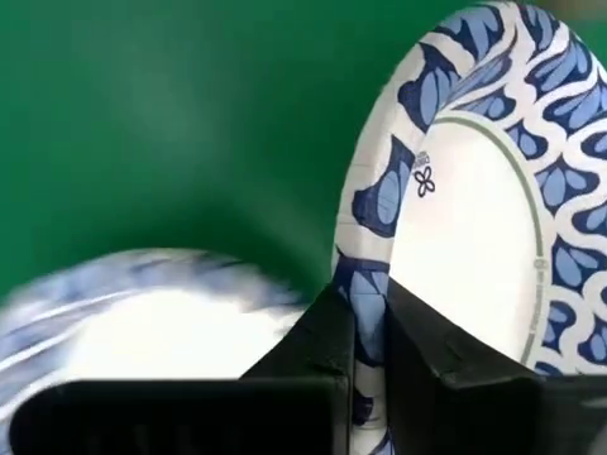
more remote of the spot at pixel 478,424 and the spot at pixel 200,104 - The spot at pixel 200,104
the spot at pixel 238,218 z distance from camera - 213 millimeters
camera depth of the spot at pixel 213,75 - 199 millimeters
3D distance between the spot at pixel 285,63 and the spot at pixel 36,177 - 134 millimeters
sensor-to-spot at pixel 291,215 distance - 212 millimeters
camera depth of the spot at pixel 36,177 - 211 millimeters
